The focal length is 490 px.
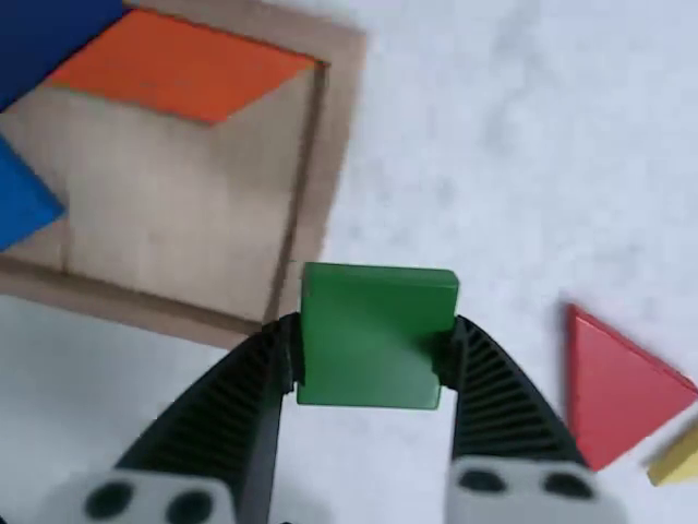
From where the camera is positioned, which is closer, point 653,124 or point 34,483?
point 653,124

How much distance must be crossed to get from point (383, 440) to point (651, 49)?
0.17 metres

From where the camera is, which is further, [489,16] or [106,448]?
[106,448]

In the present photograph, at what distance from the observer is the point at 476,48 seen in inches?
5.37

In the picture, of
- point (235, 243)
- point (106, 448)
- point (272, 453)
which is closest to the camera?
point (272, 453)

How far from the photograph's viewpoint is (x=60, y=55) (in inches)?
5.21

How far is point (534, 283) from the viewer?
17.3 cm

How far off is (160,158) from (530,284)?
130 mm

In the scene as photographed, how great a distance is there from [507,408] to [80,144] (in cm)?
14.4

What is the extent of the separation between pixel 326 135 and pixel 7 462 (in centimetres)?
23.0

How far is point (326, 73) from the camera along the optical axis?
13.7 centimetres

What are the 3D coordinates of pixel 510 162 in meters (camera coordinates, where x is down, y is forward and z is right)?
(-0.031, 0.152, 0.046)

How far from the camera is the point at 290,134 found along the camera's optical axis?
0.15 metres

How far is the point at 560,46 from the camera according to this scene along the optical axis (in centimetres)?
13.5

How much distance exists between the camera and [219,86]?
13.6 centimetres

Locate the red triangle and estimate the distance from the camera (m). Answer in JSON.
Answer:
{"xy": [617, 388], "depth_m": 0.185}

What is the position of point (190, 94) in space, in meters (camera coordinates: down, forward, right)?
(-0.047, 0.137, -0.047)

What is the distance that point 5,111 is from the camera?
0.487 ft

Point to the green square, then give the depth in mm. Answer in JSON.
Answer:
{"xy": [376, 338], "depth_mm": 121}
